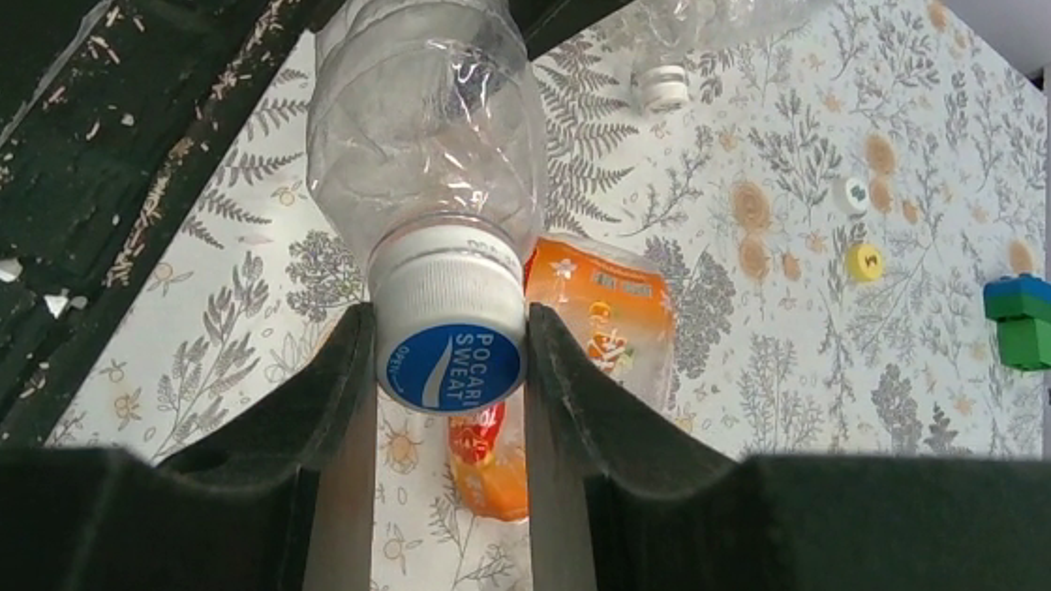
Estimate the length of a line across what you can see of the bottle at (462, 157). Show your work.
True span ≈ 5.6 cm
Endpoints: (310, 157), (545, 157)
Span in pixels = 545 - 310 = 235 px
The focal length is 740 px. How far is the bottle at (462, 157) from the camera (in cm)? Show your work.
Depth = focal length · true span / span in pixels = 740 · 5.6 / 235 = 17.6 cm
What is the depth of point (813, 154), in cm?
59.9
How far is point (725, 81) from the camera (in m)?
0.57
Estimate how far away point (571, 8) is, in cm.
23.6
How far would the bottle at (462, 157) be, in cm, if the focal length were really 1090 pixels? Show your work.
Depth = focal length · true span / span in pixels = 1090 · 5.6 / 235 = 26.0 cm
